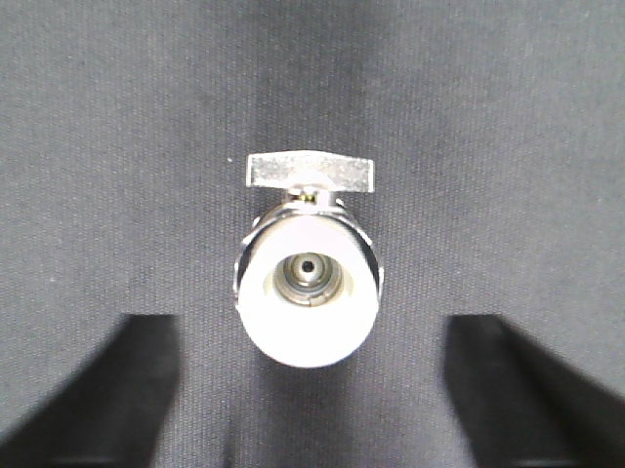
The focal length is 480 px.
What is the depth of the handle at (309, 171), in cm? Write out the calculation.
True size ≈ 1.3 cm
Endpoints: (309, 184), (311, 150)
Apparent size = √((311 - 309)² + (184 - 150)²) = 34 px
Distance = focal length · true size / apparent size = 480 · 1.3 / 34 = 18.4 cm
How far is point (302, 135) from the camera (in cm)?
21.4
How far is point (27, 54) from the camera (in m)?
0.218
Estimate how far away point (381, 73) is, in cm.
21.2
